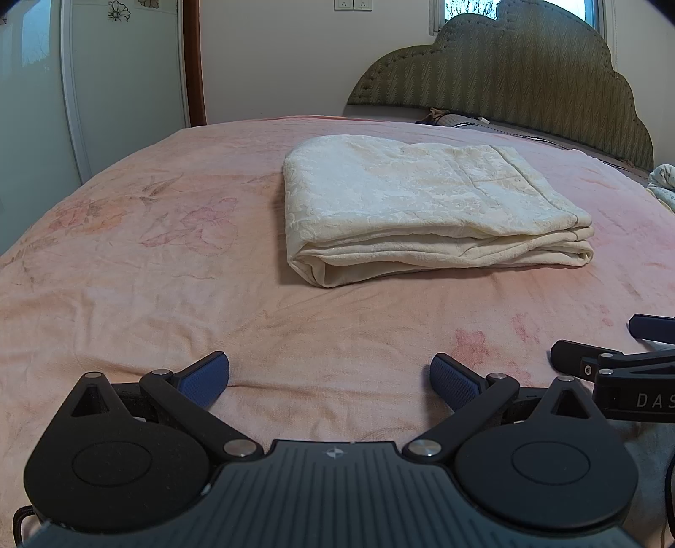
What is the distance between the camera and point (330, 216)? Around 178 mm
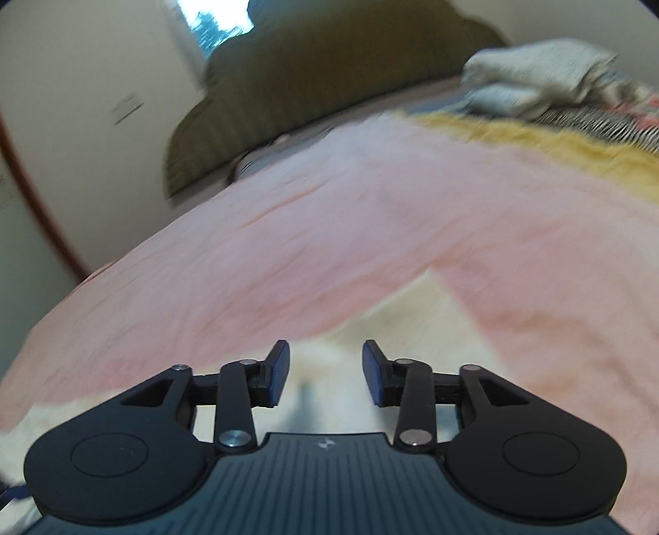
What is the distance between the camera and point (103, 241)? Around 1362 mm
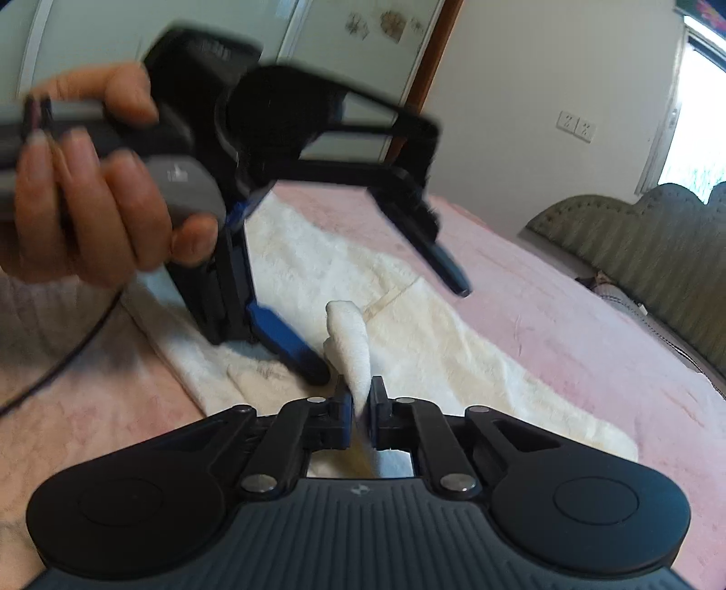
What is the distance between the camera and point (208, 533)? Around 43 mm
